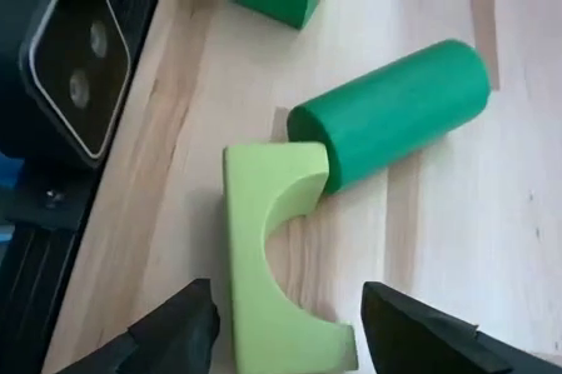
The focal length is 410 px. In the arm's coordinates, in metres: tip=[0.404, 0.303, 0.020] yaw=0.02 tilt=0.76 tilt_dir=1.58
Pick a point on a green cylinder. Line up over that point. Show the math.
Green cylinder: at (374, 119)
Spot straight below the gripper: (290, 297)
Gap right in the image ≈ 0.026 m
Gap up in the image ≈ 0.051 m
Image right, in the arm's axes = (cos(yaw), sin(yaw)) = (cos(0.02), sin(0.02)) = (1.000, 0.020)
Image up, in the arm's axes = (-sin(yaw), cos(yaw)) = (-0.020, 1.000)
Move = gap right * image right + gap up * image up = 0.026 * (1.000, 0.020) + 0.051 * (-0.020, 1.000) = (0.025, 0.052) m
New position = tip + move = (0.404, 0.303) + (0.025, 0.052) = (0.429, 0.355) m
Distance to move = sqrt(0.025^2 + 0.052^2) = 0.058 m
Lined up already (within 0.02 m)? 0.058 >= 0.02, so no
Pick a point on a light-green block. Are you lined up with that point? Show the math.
Light-green block: at (291, 343)
Spot straight below the gripper: (290, 297)
Gap right in the image ≈ -0.001 m
Gap up in the image ≈ -0.013 m
Image right, in the arm's axes = (cos(yaw), sin(yaw)) = (cos(0.02), sin(0.02)) = (1.000, 0.020)
Image up, in the arm's axes = (-sin(yaw), cos(yaw)) = (-0.020, 1.000)
Move = gap right * image right + gap up * image up = -0.001 * (1.000, 0.020) + (-0.013) * (-0.020, 1.000) = (-0.001, -0.013) m
New position = tip + move = (0.404, 0.303) + (-0.001, -0.013) = (0.403, 0.290) m
Distance to move = sqrt((-0.001)^2 + (-0.013)^2) = 0.013 m
Lined up (within 0.02 m)? 0.013 < 0.02, so yes
